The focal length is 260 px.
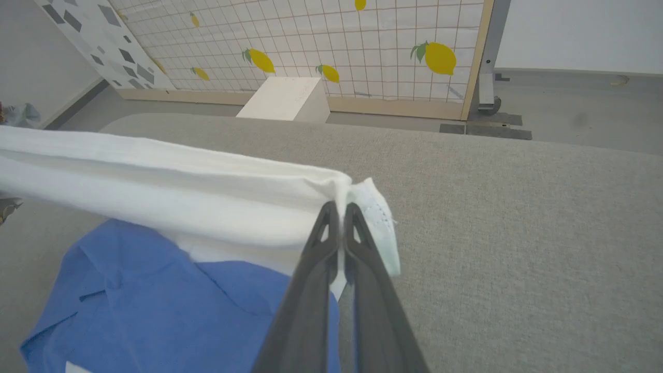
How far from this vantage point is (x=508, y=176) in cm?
25.9

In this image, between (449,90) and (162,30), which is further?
(162,30)

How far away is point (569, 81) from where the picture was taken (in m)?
0.793

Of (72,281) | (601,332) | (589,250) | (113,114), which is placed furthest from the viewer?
(113,114)

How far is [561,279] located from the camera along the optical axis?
188 millimetres

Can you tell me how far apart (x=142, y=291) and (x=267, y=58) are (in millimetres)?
871

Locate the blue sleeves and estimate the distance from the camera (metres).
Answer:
(156, 300), 0.225 metres

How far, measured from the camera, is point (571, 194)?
0.232 m

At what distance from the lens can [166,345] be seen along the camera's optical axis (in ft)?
0.660

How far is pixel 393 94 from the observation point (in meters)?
0.834

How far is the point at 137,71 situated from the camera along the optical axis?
4.063ft

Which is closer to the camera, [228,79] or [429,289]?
[429,289]

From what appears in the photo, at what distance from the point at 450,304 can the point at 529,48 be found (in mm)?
904

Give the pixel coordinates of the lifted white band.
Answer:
[171,181]

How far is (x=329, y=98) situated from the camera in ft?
3.114

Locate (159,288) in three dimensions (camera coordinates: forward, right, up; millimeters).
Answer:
(233, -161, -95)

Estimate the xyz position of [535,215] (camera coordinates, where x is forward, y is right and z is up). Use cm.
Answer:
(22.5, 18.2, -2.6)

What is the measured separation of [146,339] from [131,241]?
108 mm

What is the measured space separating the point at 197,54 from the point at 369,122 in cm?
74.3
